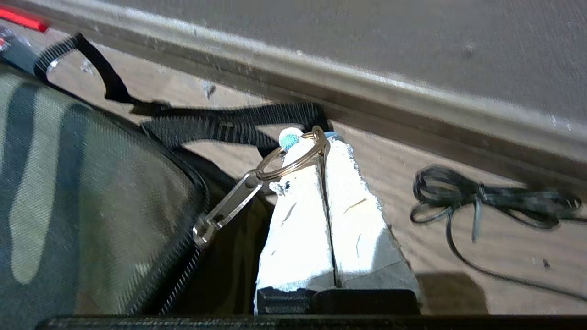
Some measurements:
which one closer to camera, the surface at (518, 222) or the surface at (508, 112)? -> surface at (508, 112)
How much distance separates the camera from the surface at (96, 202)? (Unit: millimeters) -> 128
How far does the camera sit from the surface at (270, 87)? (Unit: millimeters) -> 304
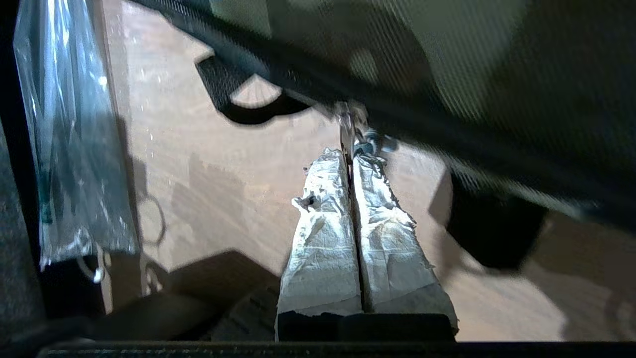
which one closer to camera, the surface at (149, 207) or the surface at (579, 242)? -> surface at (579, 242)
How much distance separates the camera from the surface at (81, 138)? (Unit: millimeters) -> 474
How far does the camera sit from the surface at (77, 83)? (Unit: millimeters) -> 447
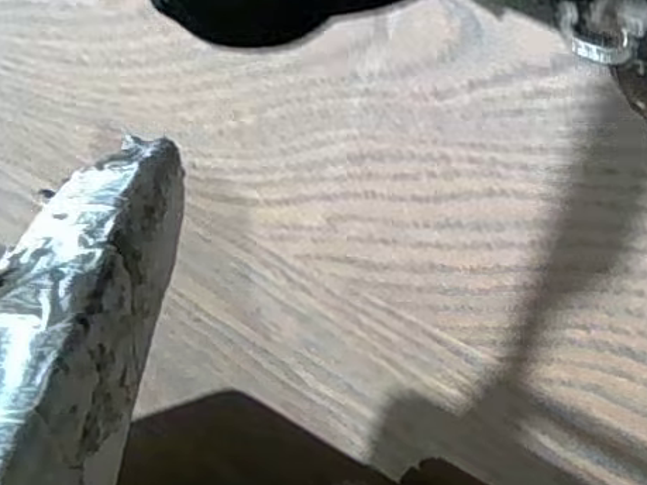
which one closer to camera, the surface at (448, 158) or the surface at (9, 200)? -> surface at (448, 158)
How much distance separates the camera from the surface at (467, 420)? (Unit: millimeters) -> 340
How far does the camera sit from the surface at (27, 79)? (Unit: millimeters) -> 446
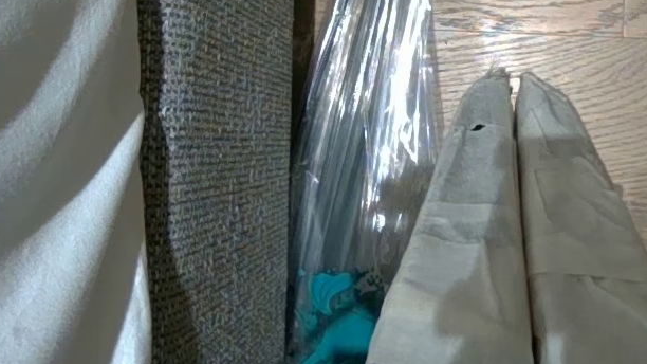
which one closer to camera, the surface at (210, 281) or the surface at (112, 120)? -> surface at (112, 120)
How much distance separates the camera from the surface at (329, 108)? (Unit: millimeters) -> 545
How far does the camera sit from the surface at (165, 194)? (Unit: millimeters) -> 302
